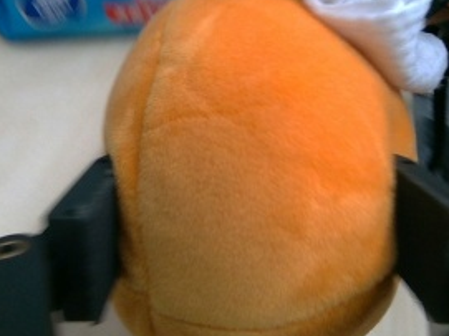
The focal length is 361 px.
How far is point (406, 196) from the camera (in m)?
0.077
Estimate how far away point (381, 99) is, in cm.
8.9
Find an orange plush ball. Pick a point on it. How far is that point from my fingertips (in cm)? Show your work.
Where the fingertips would meet: pixel (249, 173), depth ≈ 11.4 cm
Orange plush ball: pixel (257, 168), depth ≈ 7.0 cm
Ahead = object depth − fingertip depth = 7.0 − 11.4 = -4.4 cm
Right of the fingertips ≈ -0.2 cm
Down from the fingertips ≈ -0.4 cm
Distance = √(ahead² + right² + down²) = √((-4.4)² + (-0.2)² + (-0.4)²) = 4.4 cm
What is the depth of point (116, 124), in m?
0.081
